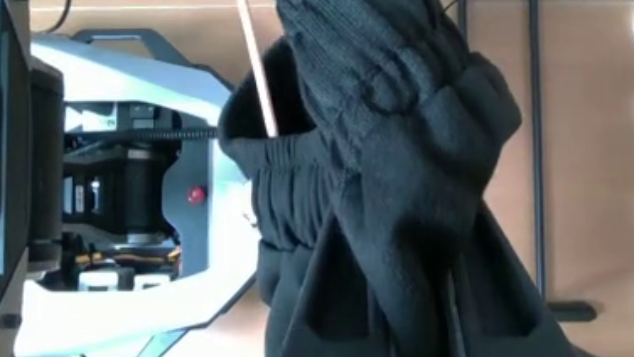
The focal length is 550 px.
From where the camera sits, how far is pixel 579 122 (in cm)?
120.4

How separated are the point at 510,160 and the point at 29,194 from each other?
3.361 ft

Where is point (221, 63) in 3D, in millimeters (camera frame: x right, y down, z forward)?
(-208, -254, 1223)

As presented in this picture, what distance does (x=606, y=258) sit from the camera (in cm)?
117.8

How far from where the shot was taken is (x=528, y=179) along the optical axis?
1.202 m

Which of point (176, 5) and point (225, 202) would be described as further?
point (176, 5)

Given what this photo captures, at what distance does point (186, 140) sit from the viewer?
97.1 cm

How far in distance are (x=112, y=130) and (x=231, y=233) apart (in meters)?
0.279

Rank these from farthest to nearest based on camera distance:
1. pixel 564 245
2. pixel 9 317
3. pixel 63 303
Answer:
pixel 564 245, pixel 63 303, pixel 9 317

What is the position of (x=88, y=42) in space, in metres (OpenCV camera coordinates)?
(-0.407, -0.243, 1.006)

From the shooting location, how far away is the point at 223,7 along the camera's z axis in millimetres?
1228

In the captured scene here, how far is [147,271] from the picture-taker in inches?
41.23

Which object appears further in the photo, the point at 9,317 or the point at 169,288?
the point at 169,288

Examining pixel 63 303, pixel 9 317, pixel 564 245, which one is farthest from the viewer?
pixel 564 245

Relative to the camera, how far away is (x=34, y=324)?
3.044ft

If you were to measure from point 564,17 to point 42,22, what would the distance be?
1.171 metres

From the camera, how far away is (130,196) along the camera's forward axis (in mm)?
994

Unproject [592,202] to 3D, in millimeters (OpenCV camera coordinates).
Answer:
(631, 56, 1189)

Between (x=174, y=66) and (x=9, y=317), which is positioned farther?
(x=174, y=66)

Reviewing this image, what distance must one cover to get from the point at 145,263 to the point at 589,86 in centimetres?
103.9

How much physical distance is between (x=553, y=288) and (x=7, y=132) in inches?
44.57

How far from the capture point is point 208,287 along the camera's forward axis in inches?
38.05

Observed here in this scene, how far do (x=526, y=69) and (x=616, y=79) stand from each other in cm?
21.2
